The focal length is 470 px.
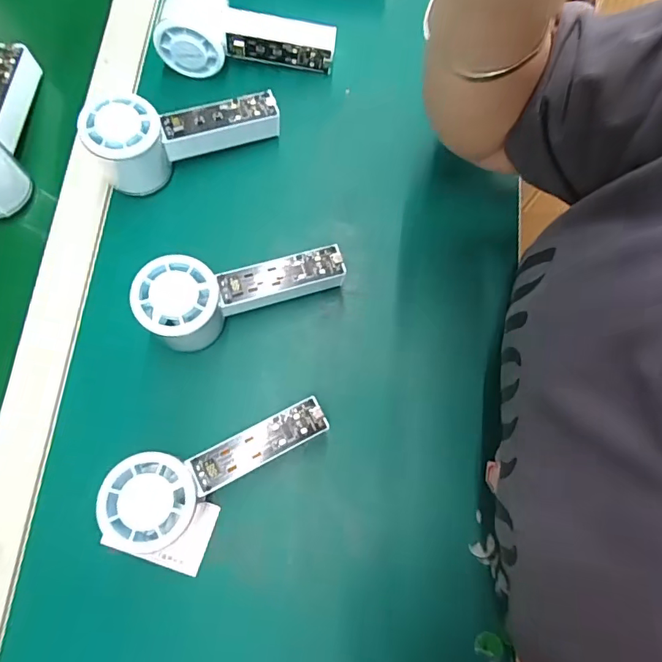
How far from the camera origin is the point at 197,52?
396 mm

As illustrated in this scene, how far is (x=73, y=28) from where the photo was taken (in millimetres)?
1017

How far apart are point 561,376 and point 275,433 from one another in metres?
0.183

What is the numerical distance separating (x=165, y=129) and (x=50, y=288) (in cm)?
16.6

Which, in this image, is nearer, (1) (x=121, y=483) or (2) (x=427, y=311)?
(1) (x=121, y=483)

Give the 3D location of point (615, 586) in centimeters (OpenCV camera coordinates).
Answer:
(11.9, 10.7, 19.5)

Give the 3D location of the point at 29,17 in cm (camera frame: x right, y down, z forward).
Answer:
(-62.6, -65.0, 96.7)

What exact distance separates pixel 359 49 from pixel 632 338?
1.399 ft

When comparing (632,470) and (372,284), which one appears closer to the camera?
(632,470)

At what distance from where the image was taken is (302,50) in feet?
1.336

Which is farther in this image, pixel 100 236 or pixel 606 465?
pixel 100 236

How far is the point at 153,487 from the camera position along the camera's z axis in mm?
289

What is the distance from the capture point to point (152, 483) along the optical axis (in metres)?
0.290

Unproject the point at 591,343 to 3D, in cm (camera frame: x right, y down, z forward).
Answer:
(12.3, 0.6, 22.1)

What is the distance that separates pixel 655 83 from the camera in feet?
0.748

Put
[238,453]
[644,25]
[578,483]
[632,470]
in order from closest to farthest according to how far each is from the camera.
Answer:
1. [632,470]
2. [578,483]
3. [644,25]
4. [238,453]

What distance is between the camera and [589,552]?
0.207m

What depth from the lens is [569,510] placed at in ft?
0.712

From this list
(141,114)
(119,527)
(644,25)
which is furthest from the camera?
(141,114)

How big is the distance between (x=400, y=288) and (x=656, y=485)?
0.239 m

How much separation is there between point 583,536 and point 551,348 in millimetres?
90

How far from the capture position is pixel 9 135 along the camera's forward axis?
0.438 meters

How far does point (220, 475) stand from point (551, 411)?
0.206m
